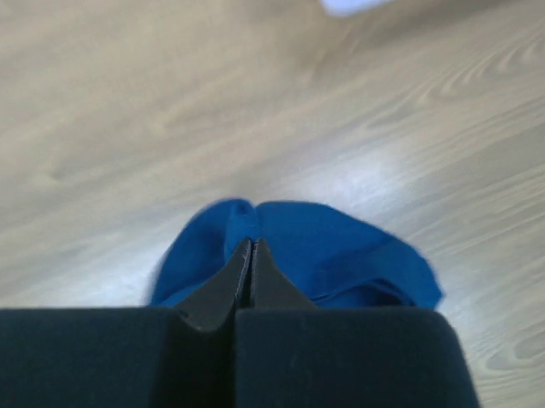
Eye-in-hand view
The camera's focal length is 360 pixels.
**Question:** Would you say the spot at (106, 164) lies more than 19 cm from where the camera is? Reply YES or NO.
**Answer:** YES

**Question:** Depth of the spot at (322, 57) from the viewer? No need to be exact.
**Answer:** Roughly 31 cm

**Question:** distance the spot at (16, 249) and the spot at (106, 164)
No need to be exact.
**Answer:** Roughly 11 cm

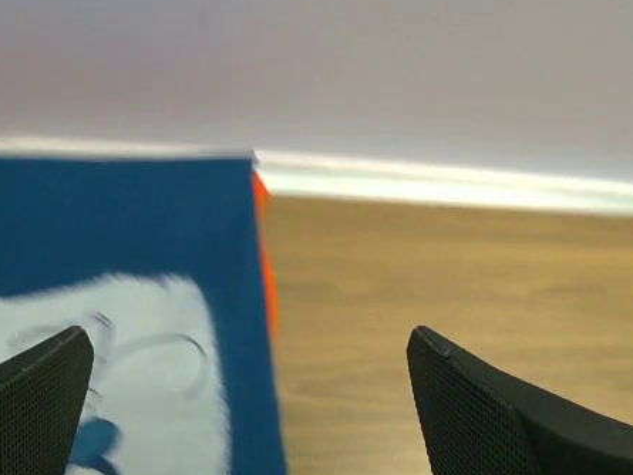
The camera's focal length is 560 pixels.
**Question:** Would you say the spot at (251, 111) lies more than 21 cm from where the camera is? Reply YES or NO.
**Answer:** YES

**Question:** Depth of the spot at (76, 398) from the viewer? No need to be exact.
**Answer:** Roughly 13 cm

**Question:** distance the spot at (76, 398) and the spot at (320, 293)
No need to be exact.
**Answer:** Roughly 27 cm

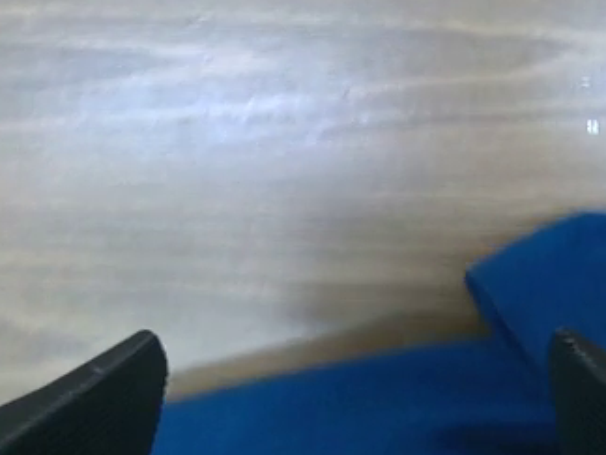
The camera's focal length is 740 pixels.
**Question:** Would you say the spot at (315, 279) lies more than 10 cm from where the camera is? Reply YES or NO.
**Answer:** YES

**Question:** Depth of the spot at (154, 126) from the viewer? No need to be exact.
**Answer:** Roughly 21 cm

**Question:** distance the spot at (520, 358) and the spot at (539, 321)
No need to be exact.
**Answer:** Roughly 1 cm

